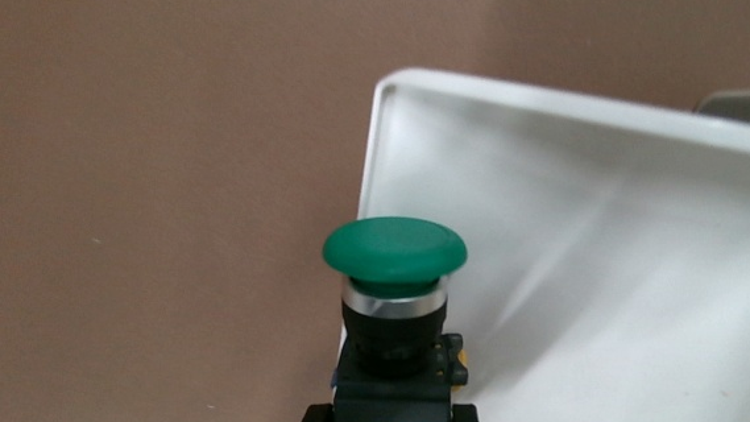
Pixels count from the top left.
- is the green mushroom-capped pushbutton at column 393, row 257 thinner than 6 cm across
True or false?
= true
